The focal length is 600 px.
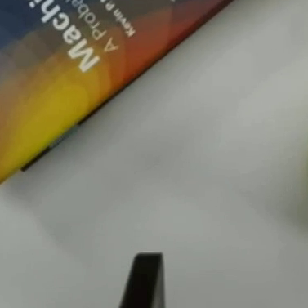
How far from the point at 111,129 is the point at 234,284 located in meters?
0.084

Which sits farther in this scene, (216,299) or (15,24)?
(216,299)

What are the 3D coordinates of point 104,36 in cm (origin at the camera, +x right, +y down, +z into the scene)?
(-1.5, -3.8, 20.0)

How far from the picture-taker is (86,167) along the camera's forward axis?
254 mm

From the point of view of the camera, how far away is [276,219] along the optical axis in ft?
0.811

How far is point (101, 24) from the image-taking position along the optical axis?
20.0 cm

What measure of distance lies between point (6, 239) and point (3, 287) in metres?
0.022

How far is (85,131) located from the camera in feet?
0.826

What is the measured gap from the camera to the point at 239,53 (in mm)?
240

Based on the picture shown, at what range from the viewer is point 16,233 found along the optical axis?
0.859ft

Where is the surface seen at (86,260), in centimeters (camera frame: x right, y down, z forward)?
(-2.9, 4.6, 26.0)

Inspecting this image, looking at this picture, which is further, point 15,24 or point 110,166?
point 110,166

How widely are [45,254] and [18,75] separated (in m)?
0.089

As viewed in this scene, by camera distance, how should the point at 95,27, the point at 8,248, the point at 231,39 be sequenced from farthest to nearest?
the point at 8,248, the point at 231,39, the point at 95,27

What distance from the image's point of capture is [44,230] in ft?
0.853

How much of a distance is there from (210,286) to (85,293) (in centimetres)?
5.5

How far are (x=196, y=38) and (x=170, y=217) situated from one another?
74 mm

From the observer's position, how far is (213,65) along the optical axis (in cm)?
24.2

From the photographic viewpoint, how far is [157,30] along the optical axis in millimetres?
198

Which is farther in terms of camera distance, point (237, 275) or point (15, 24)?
point (237, 275)

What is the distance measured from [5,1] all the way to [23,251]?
0.109 m

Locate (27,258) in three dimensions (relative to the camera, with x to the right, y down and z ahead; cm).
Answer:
(-5.4, 4.5, 26.3)

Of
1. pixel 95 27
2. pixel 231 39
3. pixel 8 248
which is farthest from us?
pixel 8 248
